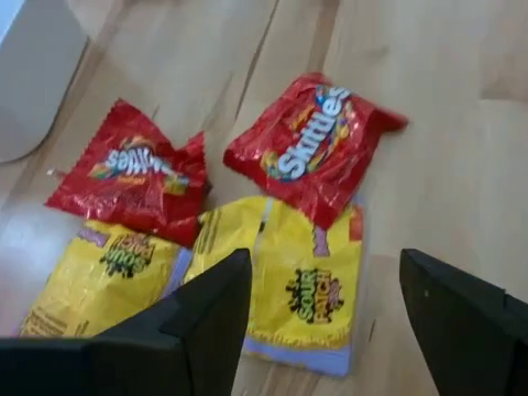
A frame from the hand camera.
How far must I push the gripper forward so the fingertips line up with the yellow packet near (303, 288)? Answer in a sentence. The forward offset of the yellow packet near (303, 288) from the gripper's fingertips along the gripper's axis is 3.4 centimeters.
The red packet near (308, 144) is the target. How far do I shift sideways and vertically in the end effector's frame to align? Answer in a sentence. To line the gripper up with the red packet near (308, 144) in its own frame, it should move 0.3 centimeters left and 2.0 centimeters up.
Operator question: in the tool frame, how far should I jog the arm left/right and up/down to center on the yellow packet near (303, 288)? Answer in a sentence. The in-plane displacement from the gripper axis to the yellow packet near (303, 288) amounts to 0.7 centimeters left and 3.2 centimeters down.
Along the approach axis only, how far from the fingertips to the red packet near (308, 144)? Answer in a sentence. Ignoring sideways offset, the red packet near (308, 144) is ahead of the fingertips along the approach axis by 8.4 centimeters.
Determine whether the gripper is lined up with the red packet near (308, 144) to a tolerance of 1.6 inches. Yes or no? Yes.
